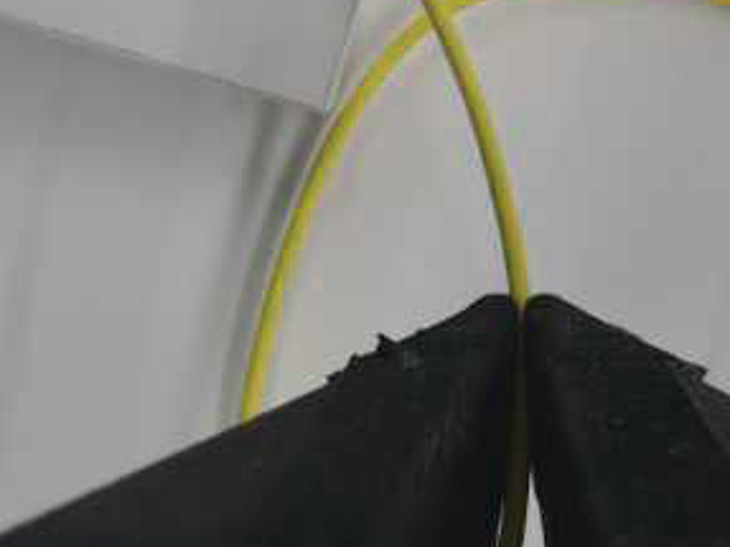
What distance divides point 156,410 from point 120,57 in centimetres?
4.6

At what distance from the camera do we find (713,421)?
108 millimetres

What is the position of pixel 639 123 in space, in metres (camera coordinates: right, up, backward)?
(0.036, 0.020, -0.210)

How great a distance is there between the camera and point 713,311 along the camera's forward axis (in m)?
0.21

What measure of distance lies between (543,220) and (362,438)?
113 millimetres

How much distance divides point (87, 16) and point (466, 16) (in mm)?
48

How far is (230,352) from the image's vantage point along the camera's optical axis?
214 millimetres

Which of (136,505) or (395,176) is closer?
(136,505)

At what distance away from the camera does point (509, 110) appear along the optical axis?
20.9 cm

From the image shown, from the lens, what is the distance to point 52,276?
0.21 m

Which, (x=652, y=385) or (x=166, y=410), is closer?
(x=652, y=385)

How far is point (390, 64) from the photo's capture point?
0.20m

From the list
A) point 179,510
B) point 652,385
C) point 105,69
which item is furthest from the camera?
point 105,69

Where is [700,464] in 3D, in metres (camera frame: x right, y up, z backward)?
(0.020, -0.012, -0.097)

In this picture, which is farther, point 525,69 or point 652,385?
point 525,69

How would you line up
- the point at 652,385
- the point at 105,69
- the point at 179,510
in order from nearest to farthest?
the point at 179,510 < the point at 652,385 < the point at 105,69

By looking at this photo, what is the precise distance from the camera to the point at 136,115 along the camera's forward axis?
0.21 metres

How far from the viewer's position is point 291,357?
0.703 ft

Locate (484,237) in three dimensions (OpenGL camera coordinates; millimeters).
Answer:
(16, 5, -212)

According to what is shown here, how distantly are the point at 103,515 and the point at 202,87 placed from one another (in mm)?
128

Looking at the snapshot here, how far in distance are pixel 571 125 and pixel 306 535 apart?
0.446ft

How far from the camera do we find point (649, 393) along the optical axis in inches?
4.61
